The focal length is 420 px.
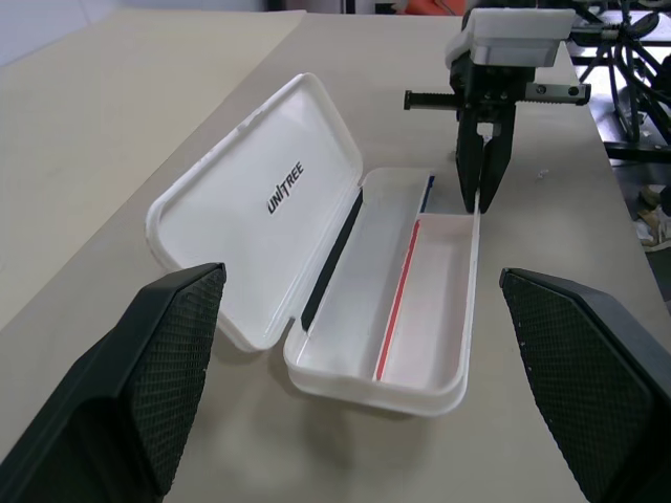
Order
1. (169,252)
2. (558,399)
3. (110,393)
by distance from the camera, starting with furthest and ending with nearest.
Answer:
(169,252) > (558,399) > (110,393)

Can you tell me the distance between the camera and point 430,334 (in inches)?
9.01

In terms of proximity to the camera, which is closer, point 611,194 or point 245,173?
point 245,173

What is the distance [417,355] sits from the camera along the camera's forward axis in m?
0.221

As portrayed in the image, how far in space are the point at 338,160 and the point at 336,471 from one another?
0.205 meters

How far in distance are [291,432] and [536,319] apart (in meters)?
0.156

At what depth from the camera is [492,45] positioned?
0.710 ft

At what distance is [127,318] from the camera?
6.8 centimetres

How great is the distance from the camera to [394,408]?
7.54 inches

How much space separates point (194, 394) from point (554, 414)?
70 mm

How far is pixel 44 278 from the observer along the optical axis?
0.310m

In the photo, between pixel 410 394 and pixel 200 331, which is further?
pixel 410 394

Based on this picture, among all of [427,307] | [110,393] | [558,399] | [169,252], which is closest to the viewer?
[110,393]

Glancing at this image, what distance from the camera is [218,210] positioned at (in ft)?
0.668

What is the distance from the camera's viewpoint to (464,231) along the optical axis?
11.05 inches

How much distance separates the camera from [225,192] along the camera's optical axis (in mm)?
209

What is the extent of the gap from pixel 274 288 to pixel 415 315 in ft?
0.271

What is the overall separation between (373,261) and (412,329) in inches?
2.48

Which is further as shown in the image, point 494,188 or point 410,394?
point 494,188

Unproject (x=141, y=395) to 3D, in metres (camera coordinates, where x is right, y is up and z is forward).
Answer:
(-0.029, -0.021, 0.061)

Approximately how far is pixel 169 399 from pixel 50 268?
0.314 metres

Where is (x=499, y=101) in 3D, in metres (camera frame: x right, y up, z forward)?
(0.102, 0.094, 0.254)

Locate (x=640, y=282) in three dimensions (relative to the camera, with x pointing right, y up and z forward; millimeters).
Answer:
(192, -18, 257)
